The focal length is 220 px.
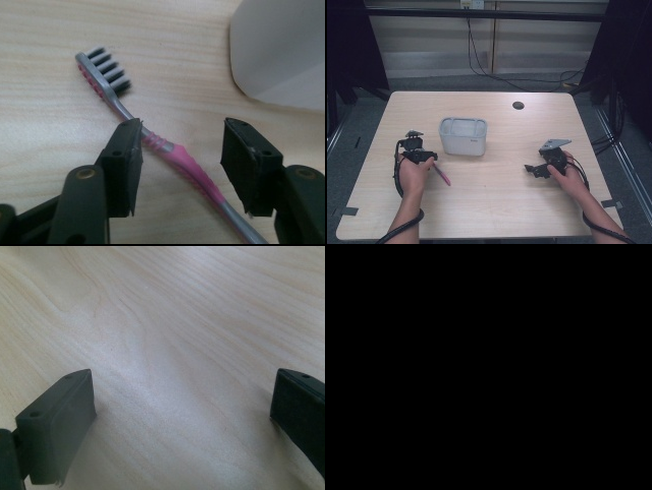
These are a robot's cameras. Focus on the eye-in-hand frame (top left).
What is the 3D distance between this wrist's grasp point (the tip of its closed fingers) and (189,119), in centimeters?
2.0

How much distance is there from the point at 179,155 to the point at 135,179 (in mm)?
36

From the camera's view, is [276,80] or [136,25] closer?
[276,80]

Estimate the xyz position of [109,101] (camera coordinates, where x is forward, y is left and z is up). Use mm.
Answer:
(113, 27, 11)

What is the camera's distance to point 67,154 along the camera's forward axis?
112 millimetres

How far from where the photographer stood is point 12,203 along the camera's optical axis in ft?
0.335

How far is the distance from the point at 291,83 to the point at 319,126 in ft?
0.200

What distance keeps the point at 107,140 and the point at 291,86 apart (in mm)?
101

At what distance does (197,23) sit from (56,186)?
12.8cm

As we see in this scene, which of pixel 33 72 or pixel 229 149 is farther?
pixel 33 72

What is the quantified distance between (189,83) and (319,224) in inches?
3.87

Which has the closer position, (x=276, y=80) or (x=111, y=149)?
(x=111, y=149)

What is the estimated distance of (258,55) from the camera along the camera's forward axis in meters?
0.113

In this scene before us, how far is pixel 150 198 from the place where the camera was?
0.116m

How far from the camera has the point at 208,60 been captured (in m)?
0.141

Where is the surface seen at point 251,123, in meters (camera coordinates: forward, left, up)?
(0.138, -0.056, -0.001)

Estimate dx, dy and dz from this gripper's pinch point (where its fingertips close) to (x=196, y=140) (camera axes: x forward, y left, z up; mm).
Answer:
(14, -11, -3)

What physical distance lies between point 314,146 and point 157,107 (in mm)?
108

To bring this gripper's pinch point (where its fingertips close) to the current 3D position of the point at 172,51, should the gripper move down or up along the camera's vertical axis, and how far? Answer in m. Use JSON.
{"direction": "up", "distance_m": 0.051}

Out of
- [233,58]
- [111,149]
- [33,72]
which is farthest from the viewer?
[233,58]

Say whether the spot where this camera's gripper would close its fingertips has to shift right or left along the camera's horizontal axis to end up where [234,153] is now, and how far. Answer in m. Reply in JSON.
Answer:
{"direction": "right", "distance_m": 0.020}

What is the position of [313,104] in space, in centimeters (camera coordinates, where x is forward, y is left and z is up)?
(13.5, -9.3, 1.1)

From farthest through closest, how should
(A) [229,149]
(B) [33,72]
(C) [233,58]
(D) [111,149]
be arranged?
(C) [233,58]
(B) [33,72]
(A) [229,149]
(D) [111,149]

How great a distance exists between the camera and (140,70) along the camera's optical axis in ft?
0.425

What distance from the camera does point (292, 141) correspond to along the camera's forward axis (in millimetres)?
142

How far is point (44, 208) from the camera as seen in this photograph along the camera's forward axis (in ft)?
0.206

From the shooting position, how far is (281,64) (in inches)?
4.07
